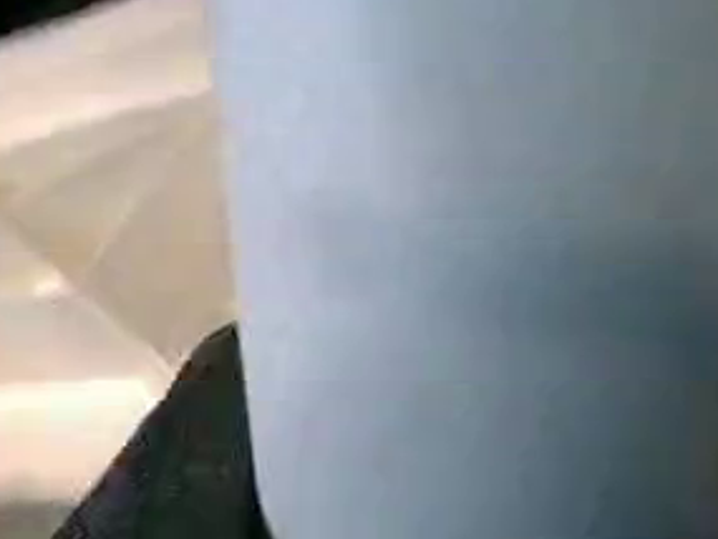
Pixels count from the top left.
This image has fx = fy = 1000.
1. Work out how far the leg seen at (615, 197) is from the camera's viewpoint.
Approximately 47 millimetres.
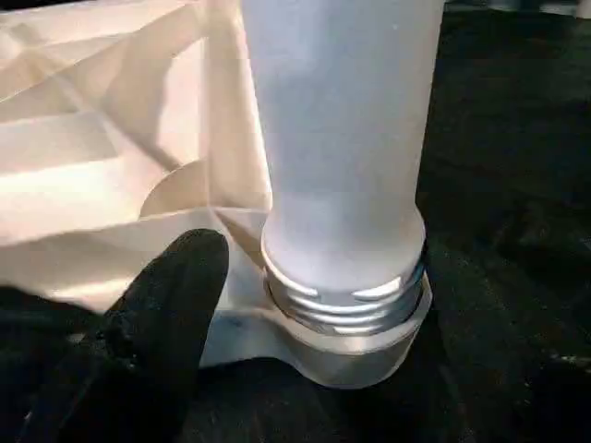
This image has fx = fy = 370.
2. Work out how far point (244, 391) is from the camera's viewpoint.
Approximately 137 millimetres.
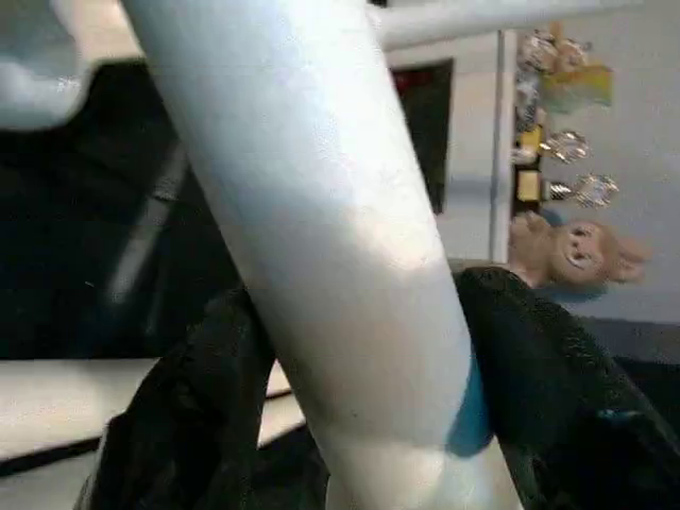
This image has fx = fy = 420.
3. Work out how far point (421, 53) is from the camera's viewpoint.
Approximately 672 millimetres.
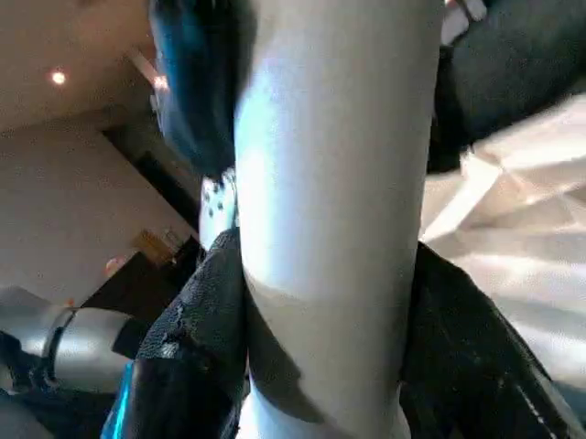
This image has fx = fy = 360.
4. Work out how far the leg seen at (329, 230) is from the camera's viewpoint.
Approximately 68 millimetres.
